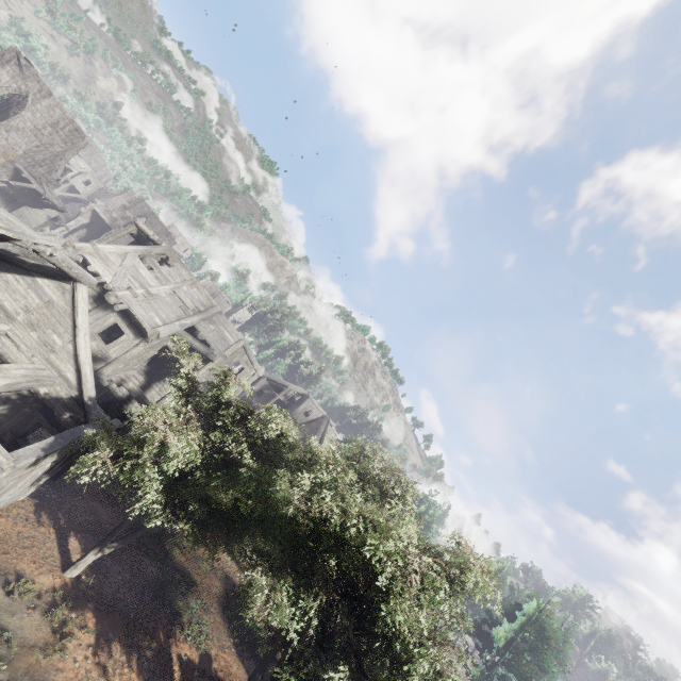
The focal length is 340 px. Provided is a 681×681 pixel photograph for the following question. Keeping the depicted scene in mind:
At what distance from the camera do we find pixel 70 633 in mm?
8648

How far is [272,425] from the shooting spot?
982 cm

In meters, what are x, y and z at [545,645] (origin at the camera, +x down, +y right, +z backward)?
(19.64, 13.20, -21.94)

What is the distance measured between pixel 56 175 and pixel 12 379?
2760 cm

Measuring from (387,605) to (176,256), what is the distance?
20.0 m

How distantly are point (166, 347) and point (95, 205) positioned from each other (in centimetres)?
3348

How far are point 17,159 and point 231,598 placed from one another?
31377 mm

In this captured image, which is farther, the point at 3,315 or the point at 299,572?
the point at 3,315

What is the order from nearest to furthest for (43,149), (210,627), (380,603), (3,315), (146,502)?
1. (380,603)
2. (146,502)
3. (3,315)
4. (210,627)
5. (43,149)

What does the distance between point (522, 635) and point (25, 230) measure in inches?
1328

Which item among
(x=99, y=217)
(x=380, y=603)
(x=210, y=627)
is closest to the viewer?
(x=380, y=603)

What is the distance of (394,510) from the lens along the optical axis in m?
9.85

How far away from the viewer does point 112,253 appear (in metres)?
16.0

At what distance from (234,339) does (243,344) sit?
606 mm

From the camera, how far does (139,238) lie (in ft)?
69.7

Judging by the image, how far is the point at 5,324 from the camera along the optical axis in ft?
36.4

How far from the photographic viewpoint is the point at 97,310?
14812 millimetres

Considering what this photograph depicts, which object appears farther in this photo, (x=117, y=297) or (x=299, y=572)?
(x=117, y=297)

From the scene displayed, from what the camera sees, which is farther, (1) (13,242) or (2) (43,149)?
(2) (43,149)

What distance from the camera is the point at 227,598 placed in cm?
1508

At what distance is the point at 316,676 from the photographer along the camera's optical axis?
7523 mm

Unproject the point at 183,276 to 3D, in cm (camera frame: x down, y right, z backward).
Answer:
(-376, -918, -1991)

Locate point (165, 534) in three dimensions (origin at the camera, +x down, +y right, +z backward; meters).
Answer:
(8.93, -8.05, -15.66)
